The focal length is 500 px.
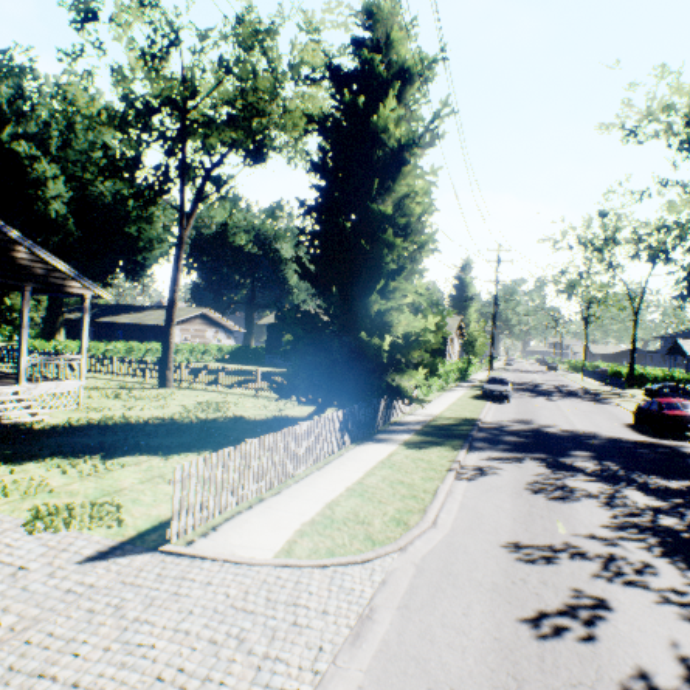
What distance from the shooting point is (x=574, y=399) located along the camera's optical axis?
38.3 meters

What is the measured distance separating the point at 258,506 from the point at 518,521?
17.2 feet

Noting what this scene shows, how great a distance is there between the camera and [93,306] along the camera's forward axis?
6463 cm

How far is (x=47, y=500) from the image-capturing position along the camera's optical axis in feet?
31.4

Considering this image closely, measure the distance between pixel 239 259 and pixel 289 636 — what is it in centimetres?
6245

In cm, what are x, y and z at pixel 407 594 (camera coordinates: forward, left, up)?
(671, -86, -342)

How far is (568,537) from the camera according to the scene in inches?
363

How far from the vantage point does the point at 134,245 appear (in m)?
50.7

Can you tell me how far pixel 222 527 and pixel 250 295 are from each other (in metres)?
66.2

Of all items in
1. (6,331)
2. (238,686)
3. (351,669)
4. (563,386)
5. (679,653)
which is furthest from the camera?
(6,331)

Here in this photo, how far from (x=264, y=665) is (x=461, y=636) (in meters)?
2.33

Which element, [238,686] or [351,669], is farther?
[351,669]

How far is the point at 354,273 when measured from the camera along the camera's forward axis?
1795 cm

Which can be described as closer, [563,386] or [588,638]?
[588,638]

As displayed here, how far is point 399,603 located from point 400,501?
3.98 meters

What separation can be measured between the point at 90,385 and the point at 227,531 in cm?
2219

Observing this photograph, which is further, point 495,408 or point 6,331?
point 6,331

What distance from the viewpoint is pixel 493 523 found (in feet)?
32.0

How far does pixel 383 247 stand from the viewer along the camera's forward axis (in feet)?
57.9

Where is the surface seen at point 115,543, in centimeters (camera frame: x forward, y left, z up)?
(786, 358, -312)

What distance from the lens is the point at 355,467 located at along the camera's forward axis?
13019 mm

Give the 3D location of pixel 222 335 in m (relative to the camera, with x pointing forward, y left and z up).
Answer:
(59.84, 14.53, 1.03)

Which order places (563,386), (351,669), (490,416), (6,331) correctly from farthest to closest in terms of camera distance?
(6,331) → (563,386) → (490,416) → (351,669)
